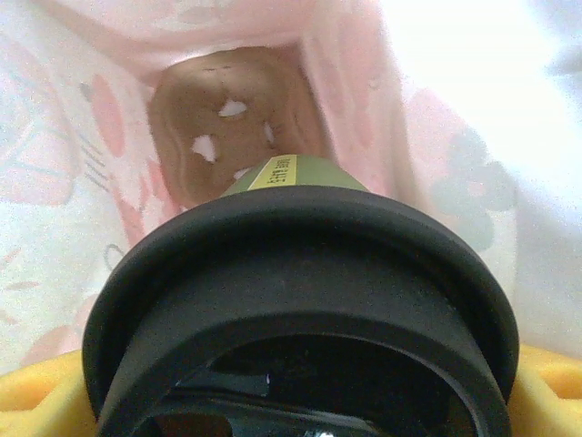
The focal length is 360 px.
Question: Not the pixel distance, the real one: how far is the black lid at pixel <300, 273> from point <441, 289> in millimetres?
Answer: 28 millimetres

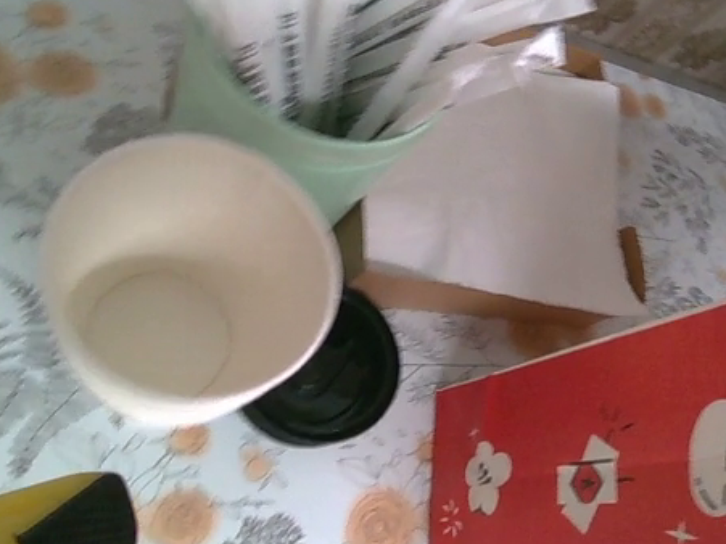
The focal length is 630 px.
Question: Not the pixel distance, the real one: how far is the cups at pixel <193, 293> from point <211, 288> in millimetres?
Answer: 8 millimetres

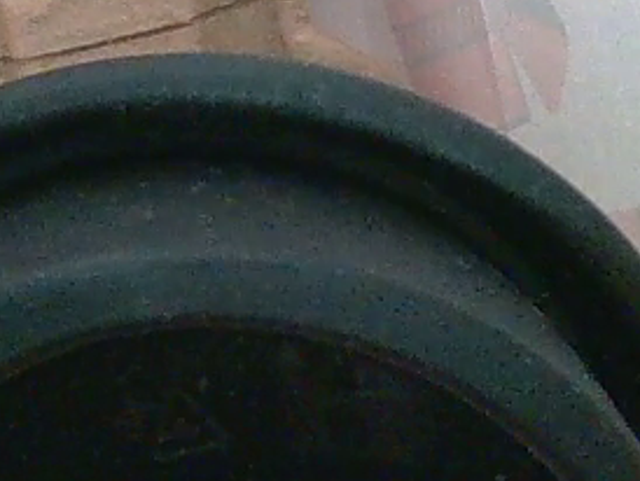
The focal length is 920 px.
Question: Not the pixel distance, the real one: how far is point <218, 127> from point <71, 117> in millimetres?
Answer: 10 millimetres

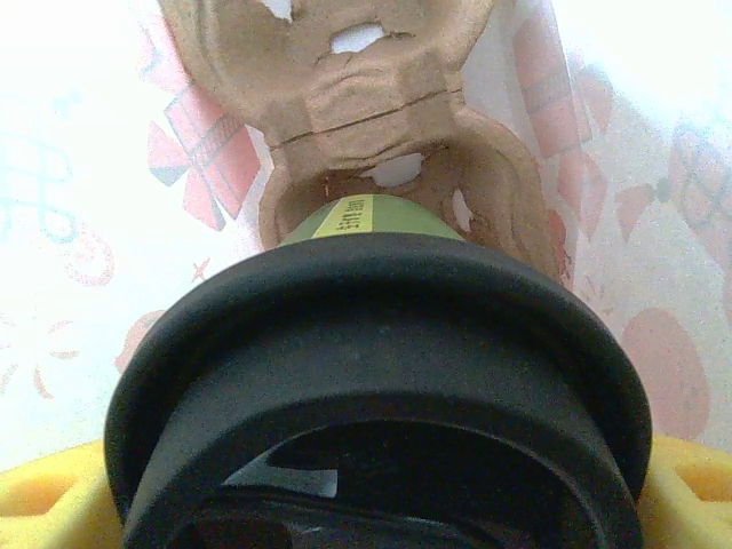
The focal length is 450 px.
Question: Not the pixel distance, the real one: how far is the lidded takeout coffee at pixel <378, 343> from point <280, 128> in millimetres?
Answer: 112 millimetres

